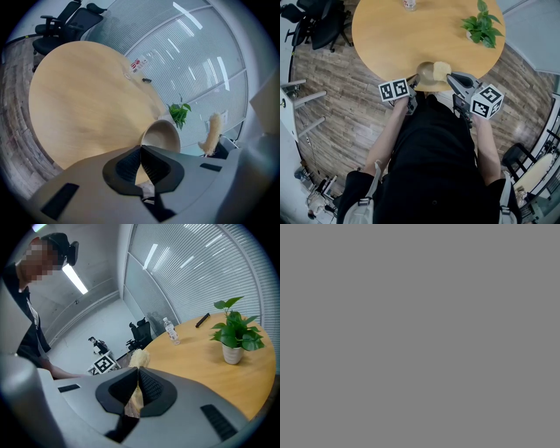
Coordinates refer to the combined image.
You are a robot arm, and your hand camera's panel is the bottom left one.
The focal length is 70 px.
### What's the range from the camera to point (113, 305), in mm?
~2948 millimeters

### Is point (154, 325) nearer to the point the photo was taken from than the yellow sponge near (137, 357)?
No

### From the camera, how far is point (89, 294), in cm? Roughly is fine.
~218 centimeters

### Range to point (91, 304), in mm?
~2560 millimeters

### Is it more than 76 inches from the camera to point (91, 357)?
Yes

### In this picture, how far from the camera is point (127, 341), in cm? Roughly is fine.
~308 centimeters

